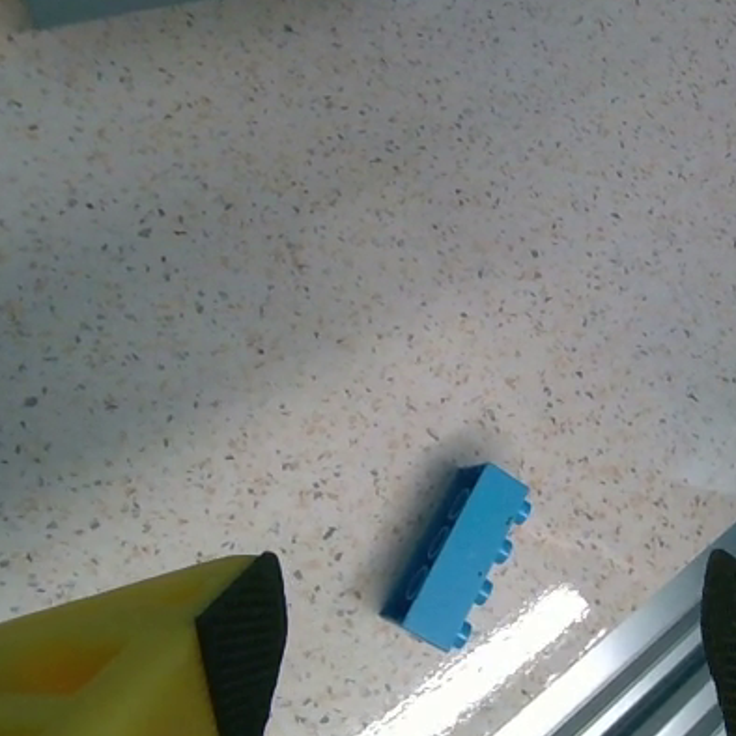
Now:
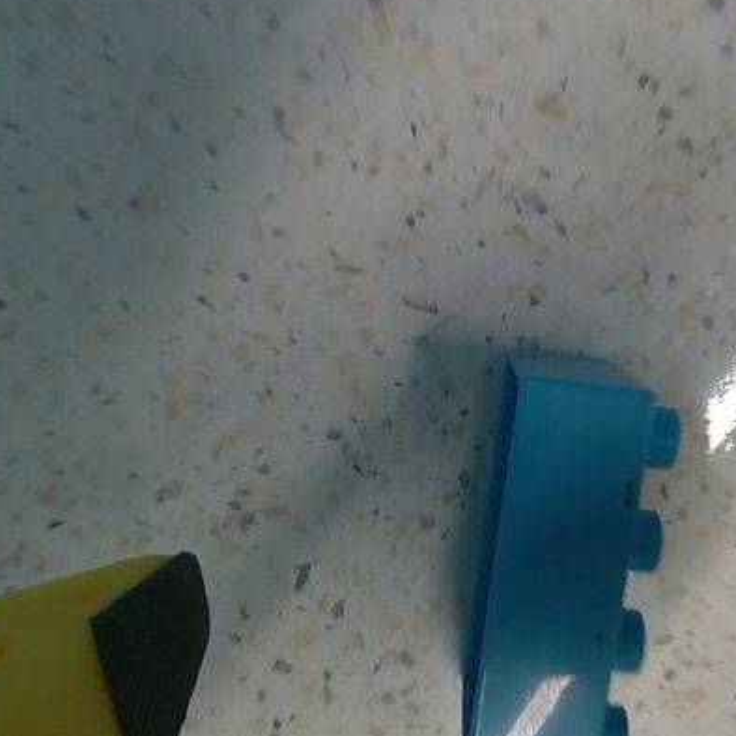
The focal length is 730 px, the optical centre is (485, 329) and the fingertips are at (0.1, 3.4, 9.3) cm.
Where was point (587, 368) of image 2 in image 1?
[498, 479]
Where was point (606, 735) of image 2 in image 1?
[462, 629]
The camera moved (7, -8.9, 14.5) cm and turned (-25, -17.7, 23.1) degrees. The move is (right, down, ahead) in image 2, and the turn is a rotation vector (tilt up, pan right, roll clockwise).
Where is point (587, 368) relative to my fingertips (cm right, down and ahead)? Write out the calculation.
In image 1: (498, 479)
Lens distortion: small
With the camera's turn undone = (498, 479) rotated by (25, 17.7, -23.1) degrees = (727, 93)
Disparity in y = 93 - 368 = -275 px
Pixels from centre = 93 - 329 = -236 px
Depth = (focal length · move down - pixels from centre · move ahead) / disparity = (730 · (-8.9) - (-236) · 14.5) / (-275) = (-6497 - (-3422)) / (-275) = -3075 / (-275) = 11.2 cm
Right of the camera = (x - centre x) · depth / focal length = (587 - 485) · 11.2 / 730 = 1.6 cm
Down from the camera = (y - centre y) · depth / focal length = (368 - 329) · 11.2 / 730 = 0.6 cm
From the fingertips = (right, down, depth) - fingertips = (1.6, 0.6, 11.2) - (0.1, 3.4, 9.3) = (1.5, -2.8, 1.9) cm
Between the fingers? no
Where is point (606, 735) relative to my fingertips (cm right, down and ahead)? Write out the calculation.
In image 1: (462, 629)
Lens distortion: small
With the camera's turn undone = (462, 629) rotated by (25, 17.7, -23.1) degrees = (740, 247)
Disparity in y = 247 - 735 = -488 px
Pixels from centre = 247 - 329 = -82 px
Depth = (focal length · move down - pixels from centre · move ahead) / disparity = (730 · (-8.9) - (-82) · 14.5) / (-488) = (-6497 - (-1189)) / (-488) = -5308 / (-488) = 10.9 cm
Right of the camera = (x - centre x) · depth / focal length = (606 - 485) · 10.9 / 730 = 1.8 cm
Down from the camera = (y - centre y) · depth / focal length = (735 - 329) · 10.9 / 730 = 6.1 cm
From the fingertips = (right, down, depth) - fingertips = (1.8, 6.1, 10.9) - (0.1, 3.4, 9.3) = (1.7, 2.7, 1.6) cm
Between the fingers? no
